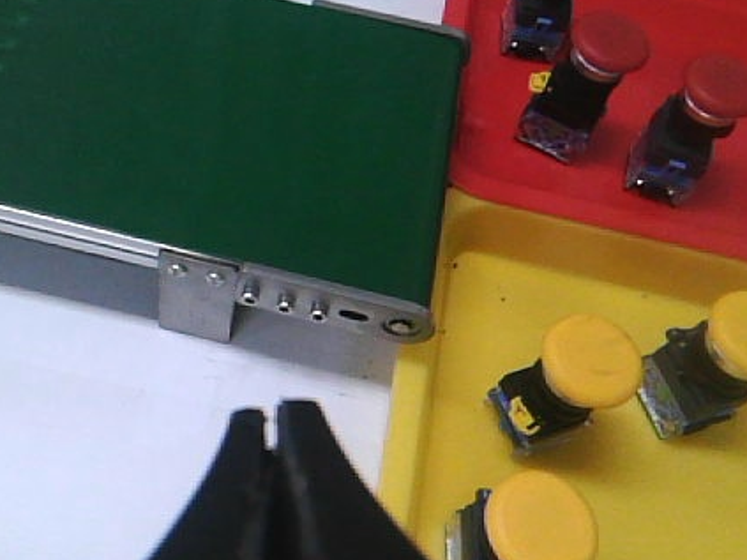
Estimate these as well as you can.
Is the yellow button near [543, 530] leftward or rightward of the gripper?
right

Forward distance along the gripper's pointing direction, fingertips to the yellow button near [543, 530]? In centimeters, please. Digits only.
14.2

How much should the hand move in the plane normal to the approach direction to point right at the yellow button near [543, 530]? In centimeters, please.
right 8.8, down 12.4

